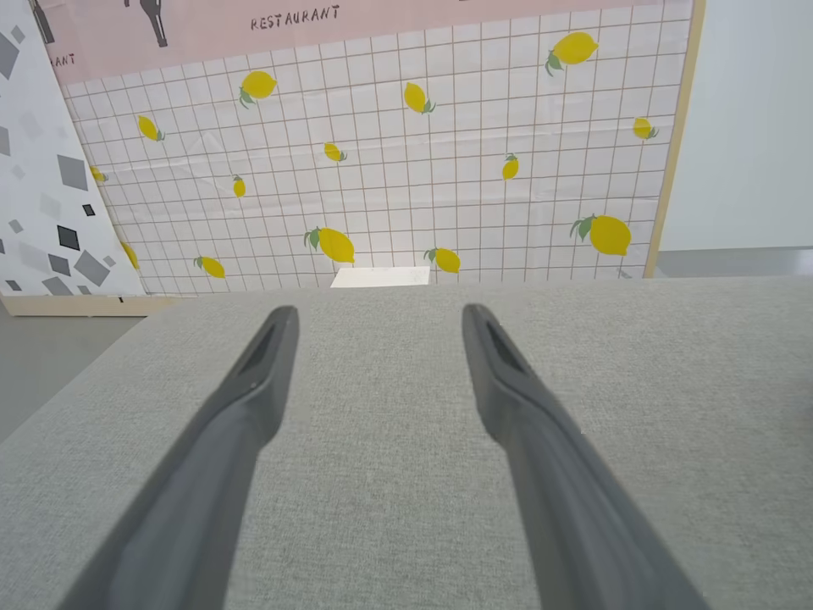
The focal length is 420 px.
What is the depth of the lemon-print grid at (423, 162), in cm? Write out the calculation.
Actual span ≈ 125.8 cm
Edge pixels: (104, 195), (670, 138)
Apparent span = √((670 - 104)² + (195 - 138)²) = 569 px
Distance = focal length × actual span / apparent span = 420 × 125.8 / 569 = 92.9 cm
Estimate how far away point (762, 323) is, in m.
0.313
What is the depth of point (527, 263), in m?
0.934
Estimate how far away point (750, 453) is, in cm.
21.5
